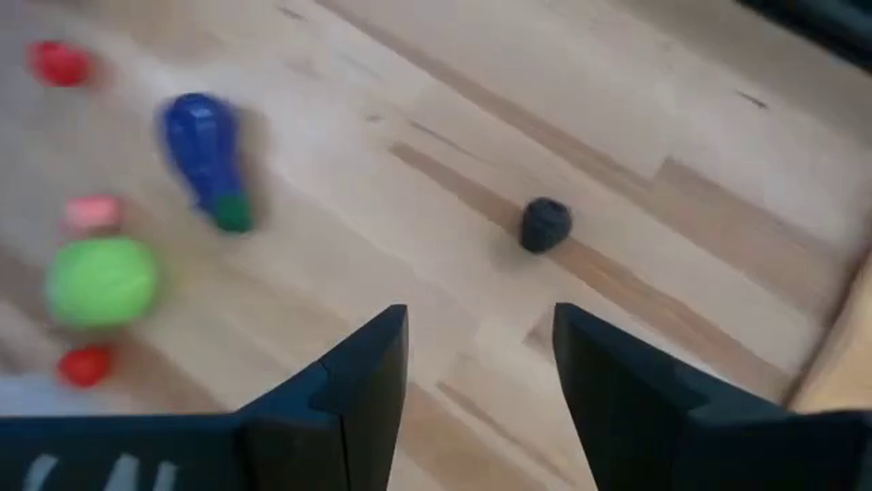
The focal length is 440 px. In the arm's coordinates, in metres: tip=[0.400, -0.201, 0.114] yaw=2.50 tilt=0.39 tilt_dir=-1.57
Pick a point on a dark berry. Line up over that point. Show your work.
Dark berry: at (544, 225)
Going straight down, the gripper lands at: (520, 273)
Offset right in the image ≈ 0.011 m
Offset up in the image ≈ 0.025 m
Image right, in the arm's axes = (cos(yaw), sin(yaw)) = (cos(2.50), sin(2.50)) = (-0.801, 0.598)
Image up, in the arm's axes = (-sin(yaw), cos(yaw)) = (-0.598, -0.801)
Move = offset right × image right + offset up × image up = 0.011 × (-0.801, 0.598) + 0.025 × (-0.598, -0.801) = (-0.024, -0.013) m
Target = tip + move = (0.400, -0.201) + (-0.024, -0.013) = (0.376, -0.214) m
Distance to move = √((-0.024)² + (-0.013)²) = 0.027 m
Lined up before the move (within 0.02 m)? 0.027 ≥ 0.02, so no
